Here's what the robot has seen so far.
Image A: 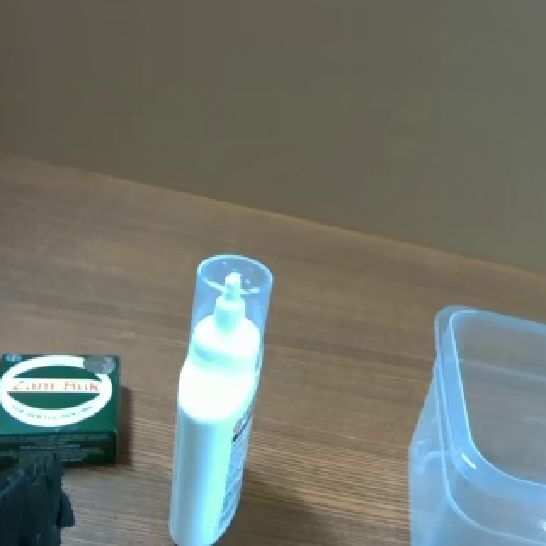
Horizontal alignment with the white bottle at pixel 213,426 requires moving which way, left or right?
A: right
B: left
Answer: B
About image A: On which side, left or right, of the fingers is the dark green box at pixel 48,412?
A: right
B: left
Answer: B
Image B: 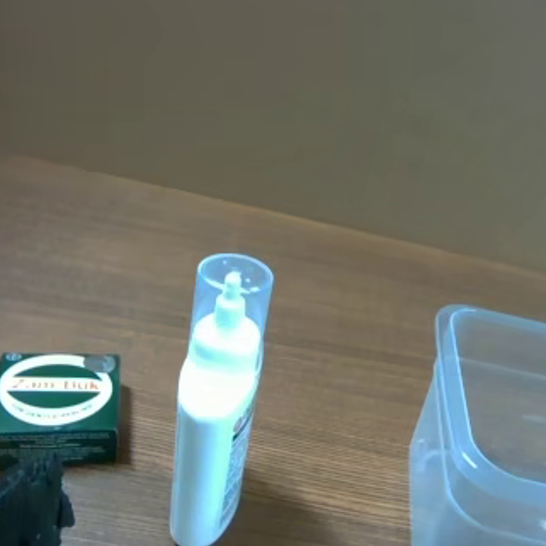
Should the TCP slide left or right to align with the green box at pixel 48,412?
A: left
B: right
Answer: A
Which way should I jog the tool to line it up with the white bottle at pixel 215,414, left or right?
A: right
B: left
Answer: B
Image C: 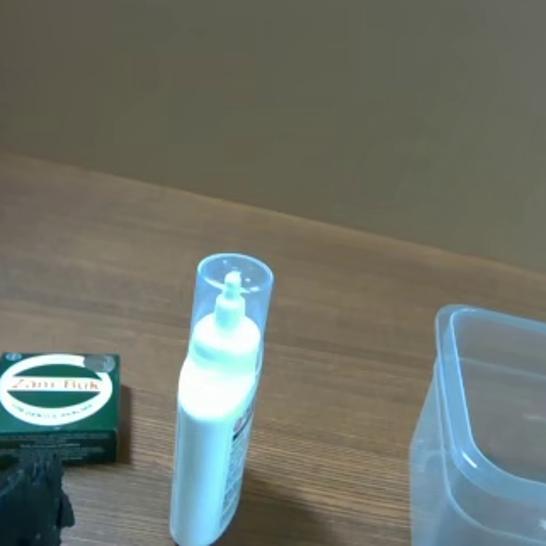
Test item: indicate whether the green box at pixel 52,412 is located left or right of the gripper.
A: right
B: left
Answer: B
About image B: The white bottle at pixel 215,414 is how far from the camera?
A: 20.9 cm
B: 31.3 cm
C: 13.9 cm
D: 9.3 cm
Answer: A
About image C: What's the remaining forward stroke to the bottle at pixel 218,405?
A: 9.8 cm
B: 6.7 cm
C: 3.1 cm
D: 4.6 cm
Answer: A
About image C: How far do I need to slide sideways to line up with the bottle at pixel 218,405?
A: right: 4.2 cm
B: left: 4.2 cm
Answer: B
